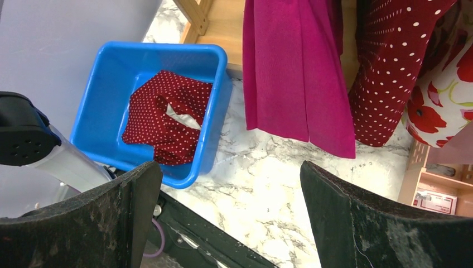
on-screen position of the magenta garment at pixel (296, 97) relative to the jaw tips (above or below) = Above.
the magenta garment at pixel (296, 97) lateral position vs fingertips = Right: 7 cm.
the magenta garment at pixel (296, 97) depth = 26 cm.
